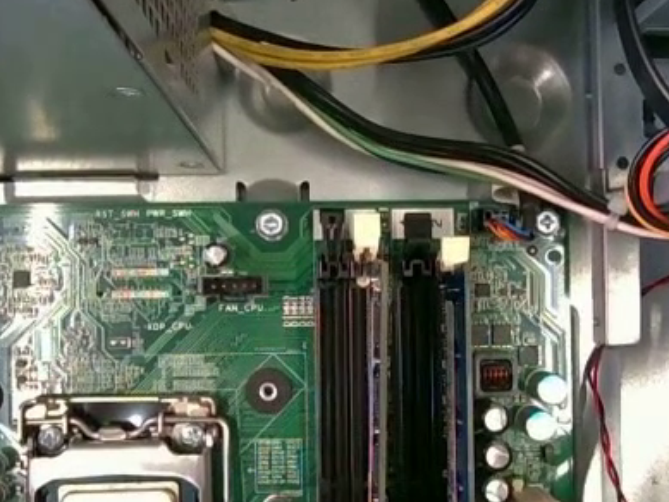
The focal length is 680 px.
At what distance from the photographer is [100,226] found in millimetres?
178

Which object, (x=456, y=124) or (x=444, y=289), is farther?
(x=456, y=124)

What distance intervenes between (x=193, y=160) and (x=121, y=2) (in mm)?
81

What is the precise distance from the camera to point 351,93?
19.3 cm

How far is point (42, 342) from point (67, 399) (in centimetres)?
1.6

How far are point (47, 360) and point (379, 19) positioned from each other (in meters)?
0.129

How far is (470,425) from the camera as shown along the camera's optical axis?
0.155 metres

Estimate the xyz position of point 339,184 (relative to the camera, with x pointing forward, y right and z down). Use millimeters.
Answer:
(190, 1, -18)

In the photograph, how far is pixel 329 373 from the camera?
6.66 inches

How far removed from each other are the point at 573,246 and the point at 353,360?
2.85 inches

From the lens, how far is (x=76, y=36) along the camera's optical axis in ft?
0.291

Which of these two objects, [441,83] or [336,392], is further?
[441,83]

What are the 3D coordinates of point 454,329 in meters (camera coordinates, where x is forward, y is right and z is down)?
(0.160, 0.028, 0.019)

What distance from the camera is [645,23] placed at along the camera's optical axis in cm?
18.4

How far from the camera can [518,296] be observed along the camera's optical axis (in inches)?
7.04

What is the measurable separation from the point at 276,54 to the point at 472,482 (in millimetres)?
109

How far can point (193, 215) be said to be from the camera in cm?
17.9

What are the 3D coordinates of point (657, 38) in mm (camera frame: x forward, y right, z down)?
(192, 90, -59)

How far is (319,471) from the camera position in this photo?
169 millimetres

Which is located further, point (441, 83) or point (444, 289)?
point (441, 83)

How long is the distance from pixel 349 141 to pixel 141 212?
0.187 feet
